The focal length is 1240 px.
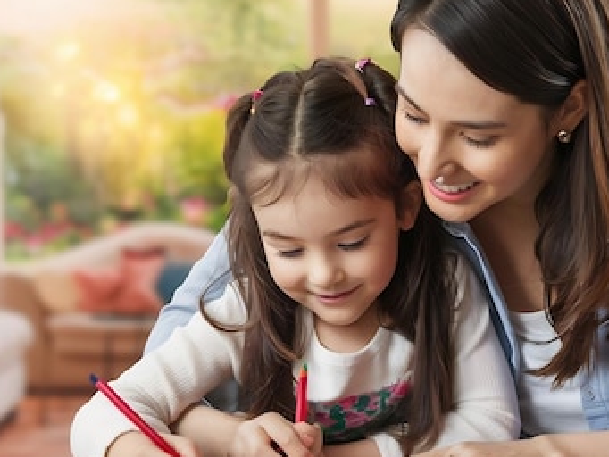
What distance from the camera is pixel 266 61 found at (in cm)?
713

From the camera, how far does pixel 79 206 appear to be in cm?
708

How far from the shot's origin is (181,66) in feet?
23.2

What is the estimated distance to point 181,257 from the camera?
6.38 metres

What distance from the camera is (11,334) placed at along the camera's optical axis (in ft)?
17.1

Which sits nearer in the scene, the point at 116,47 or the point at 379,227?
the point at 379,227

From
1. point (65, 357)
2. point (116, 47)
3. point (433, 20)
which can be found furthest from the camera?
point (116, 47)

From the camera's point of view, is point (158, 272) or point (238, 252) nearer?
point (238, 252)

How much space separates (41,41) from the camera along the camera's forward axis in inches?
277

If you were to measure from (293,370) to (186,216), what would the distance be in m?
5.74

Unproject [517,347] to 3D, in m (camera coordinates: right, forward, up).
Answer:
(0.23, 1.33, -0.13)

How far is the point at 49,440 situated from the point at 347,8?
297 cm

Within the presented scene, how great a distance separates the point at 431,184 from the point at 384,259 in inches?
4.0

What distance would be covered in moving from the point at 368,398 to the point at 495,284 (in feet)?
0.59

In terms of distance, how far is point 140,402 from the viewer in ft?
4.06

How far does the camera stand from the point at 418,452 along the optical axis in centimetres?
123

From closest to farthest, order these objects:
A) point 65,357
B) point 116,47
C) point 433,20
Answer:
point 433,20 < point 65,357 < point 116,47

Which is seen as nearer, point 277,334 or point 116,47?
point 277,334

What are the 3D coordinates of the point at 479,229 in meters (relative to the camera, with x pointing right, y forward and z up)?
(0.20, 1.39, 0.00)

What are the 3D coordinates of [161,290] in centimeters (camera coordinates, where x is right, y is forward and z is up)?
(-68, 593, -29)

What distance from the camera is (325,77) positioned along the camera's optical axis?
1308mm

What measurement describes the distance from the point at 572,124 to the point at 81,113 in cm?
600

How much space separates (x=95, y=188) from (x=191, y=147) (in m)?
0.60
